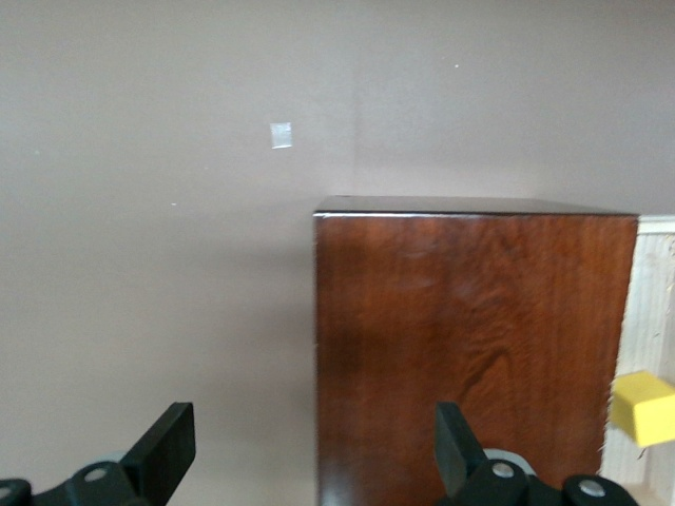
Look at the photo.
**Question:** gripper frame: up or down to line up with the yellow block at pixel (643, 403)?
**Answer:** Down

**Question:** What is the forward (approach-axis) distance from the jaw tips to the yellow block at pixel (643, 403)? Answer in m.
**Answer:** Around 0.225 m

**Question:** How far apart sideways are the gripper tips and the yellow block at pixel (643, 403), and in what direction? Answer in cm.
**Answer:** Right 30.6 cm

